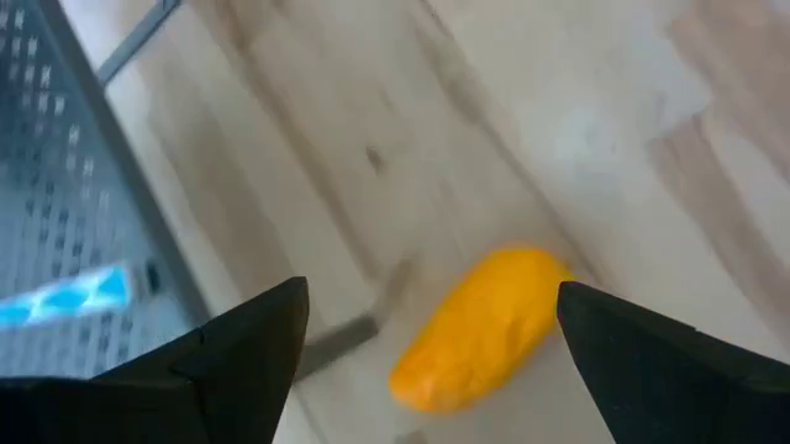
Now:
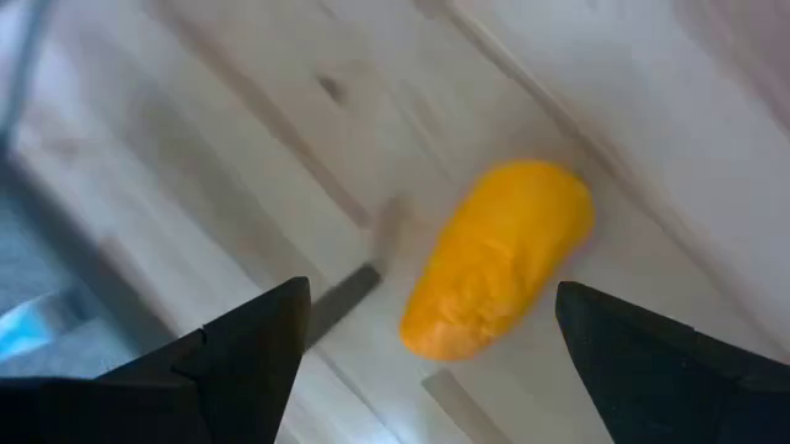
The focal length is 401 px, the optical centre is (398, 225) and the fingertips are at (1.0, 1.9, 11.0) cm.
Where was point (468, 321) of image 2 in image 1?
[459, 375]
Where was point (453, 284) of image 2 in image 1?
[451, 341]
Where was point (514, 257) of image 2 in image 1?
[509, 322]
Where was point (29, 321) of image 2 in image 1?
[119, 277]
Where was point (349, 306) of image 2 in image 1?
[340, 353]
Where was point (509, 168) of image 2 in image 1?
[511, 250]
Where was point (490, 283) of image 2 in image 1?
[485, 343]
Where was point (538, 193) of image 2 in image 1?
[535, 272]
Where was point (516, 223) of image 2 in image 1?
[513, 296]
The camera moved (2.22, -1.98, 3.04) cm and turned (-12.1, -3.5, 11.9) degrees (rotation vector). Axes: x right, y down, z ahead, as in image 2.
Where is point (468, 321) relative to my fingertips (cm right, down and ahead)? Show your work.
Match in image 1: (459, 375)
Lens distortion: small
Without the rotation = (459, 375) rotated by (12.1, 3.5, -11.9) degrees = (501, 269)
Disparity in y = 269 - 321 = -52 px
Pixels from centre = 269 - 225 = 44 px
Depth = (focal length · move down - pixels from centre · move ahead) / disparity = (401 · (-1.98) - 44 · 3.04) / (-52) = (-793.98 - 133.76) / (-52) = -927.74 / (-52) = 17.8 cm
Right of the camera = (x - centre x) · depth / focal length = (468 - 398) · 17.8 / 401 = 3.1 cm
Down from the camera = (y - centre y) · depth / focal length = (321 - 225) · 17.8 / 401 = 4.3 cm
From the fingertips = (right, down, depth) - fingertips = (3.1, 4.3, 17.8) - (1.0, 1.9, 11.0) = (2.1, 2.4, 6.8) cm
Between the fingers? no
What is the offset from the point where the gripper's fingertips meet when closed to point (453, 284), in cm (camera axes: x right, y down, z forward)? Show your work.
Match in image 1: (451, 341)
Lens distortion: small
Without the rotation = (451, 341) rotated by (12.1, 3.5, -11.9) degrees = (488, 239)
Disparity in y = 239 - 284 = -45 px
Pixels from centre = 239 - 225 = 14 px
Depth = (focal length · move down - pixels from centre · move ahead) / disparity = (401 · (-1.98) - 14 · 3.04) / (-45) = (-793.98 - 42.56) / (-45) = -836.54 / (-45) = 18.6 cm
Right of the camera = (x - centre x) · depth / focal length = (453 - 398) · 18.6 / 401 = 2.6 cm
Down from the camera = (y - centre y) · depth / focal length = (284 - 225) · 18.6 / 401 = 2.7 cm
From the fingertips = (right, down, depth) - fingertips = (2.6, 2.7, 18.6) - (1.0, 1.9, 11.0) = (1.6, 0.8, 7.6) cm
Between the fingers? no
